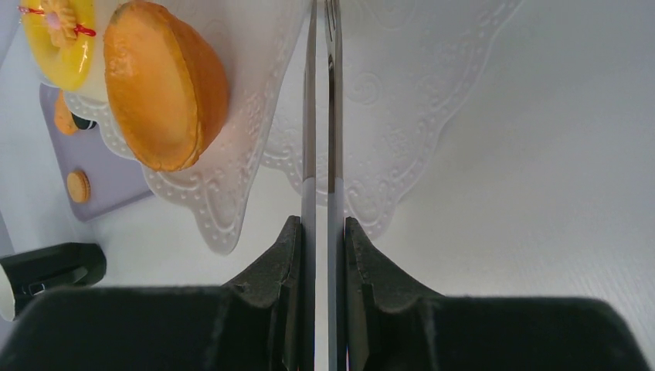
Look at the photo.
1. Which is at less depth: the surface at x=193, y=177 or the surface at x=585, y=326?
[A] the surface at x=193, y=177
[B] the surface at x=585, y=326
[B]
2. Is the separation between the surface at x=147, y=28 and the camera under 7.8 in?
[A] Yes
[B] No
[A]
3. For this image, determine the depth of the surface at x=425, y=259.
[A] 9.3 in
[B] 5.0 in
[A]
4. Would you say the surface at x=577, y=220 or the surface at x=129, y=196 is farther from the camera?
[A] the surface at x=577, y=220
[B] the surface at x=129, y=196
[B]
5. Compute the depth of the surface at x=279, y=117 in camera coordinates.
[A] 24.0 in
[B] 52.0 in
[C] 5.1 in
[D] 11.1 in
[D]
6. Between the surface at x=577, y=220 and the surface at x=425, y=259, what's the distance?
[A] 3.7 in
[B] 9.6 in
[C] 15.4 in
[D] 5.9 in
[A]
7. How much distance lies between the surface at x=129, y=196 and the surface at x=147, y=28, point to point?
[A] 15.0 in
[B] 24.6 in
[A]
